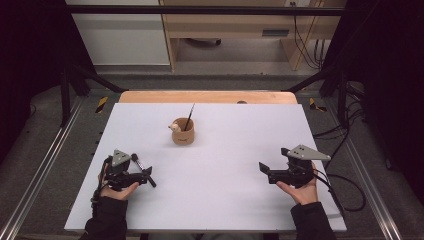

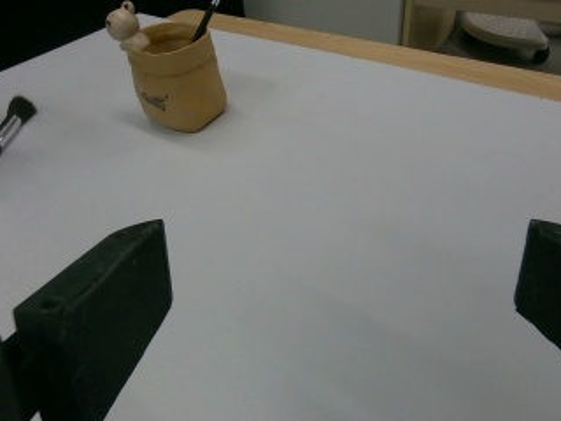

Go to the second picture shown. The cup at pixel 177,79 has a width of 7.5 cm.
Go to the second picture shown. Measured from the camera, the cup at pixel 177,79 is 32.4 cm away.
